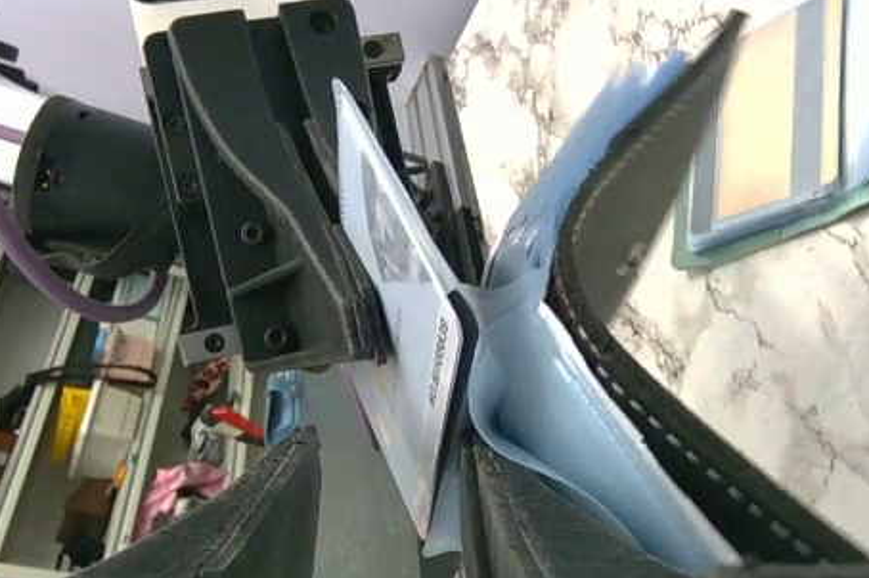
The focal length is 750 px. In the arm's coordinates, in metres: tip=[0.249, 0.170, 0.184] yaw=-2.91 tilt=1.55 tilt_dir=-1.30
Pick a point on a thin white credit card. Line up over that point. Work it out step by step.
Thin white credit card: pixel (406, 393)
Spot straight below the gripper: (408, 444)
Error right in the image: about 0.009 m
Error up in the image: about 0.005 m
Image right, in the arm's axes = (cos(yaw), sin(yaw)) = (cos(-2.91), sin(-2.91)) = (-0.973, -0.230)
Image up, in the arm's axes = (-sin(yaw), cos(yaw)) = (0.230, -0.973)
Move = error right * image right + error up * image up = 0.009 * (-0.973, -0.230) + 0.005 * (0.230, -0.973) = (-0.008, -0.007) m
New position = tip + move = (0.249, 0.170) + (-0.008, -0.007) = (0.241, 0.163) m
Length of the move = sqrt((-0.008)^2 + (-0.007)^2) = 0.011 m
Lined up before moving (within 0.02 m)? 0.011 < 0.02, so yes
